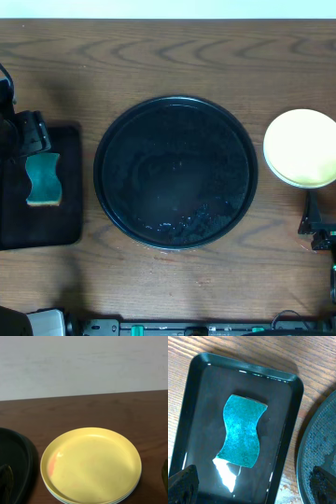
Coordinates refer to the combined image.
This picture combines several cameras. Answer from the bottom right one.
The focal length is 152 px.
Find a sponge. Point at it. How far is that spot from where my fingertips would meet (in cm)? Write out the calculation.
Where the fingertips would meet: pixel (253, 474), depth ≈ 9.5 cm
Sponge: pixel (242, 431), depth ≈ 26.1 cm
Ahead = object depth − fingertip depth = 26.1 − 9.5 = 16.6 cm
Right of the fingertips ≈ -2.1 cm
Down from the fingertips ≈ -1.5 cm
Distance = √(ahead² + right² + down²) = √(16.6² + (-2.1)² + (-1.5)²) = 16.8 cm
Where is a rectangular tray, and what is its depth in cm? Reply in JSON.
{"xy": [197, 406], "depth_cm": 28.2}
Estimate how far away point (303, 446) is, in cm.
28.9
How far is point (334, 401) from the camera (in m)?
0.29
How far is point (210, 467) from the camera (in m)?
0.29
